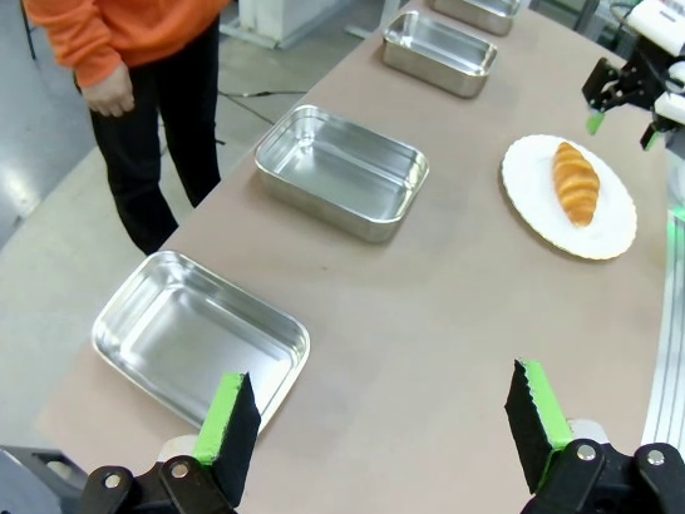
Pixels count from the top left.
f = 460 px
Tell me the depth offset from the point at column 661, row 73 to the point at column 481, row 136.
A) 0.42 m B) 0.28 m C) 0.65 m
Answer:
B
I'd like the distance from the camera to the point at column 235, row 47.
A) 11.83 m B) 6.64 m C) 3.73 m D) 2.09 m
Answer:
D
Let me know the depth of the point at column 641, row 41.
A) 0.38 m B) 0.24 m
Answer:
A
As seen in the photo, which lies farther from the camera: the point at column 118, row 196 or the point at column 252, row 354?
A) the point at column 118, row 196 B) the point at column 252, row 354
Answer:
A
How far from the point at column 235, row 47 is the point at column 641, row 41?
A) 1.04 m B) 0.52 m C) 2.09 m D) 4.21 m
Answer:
C
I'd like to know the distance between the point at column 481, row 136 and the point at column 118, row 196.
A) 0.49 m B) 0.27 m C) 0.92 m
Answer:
C
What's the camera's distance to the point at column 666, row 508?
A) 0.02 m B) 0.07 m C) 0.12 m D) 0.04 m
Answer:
B
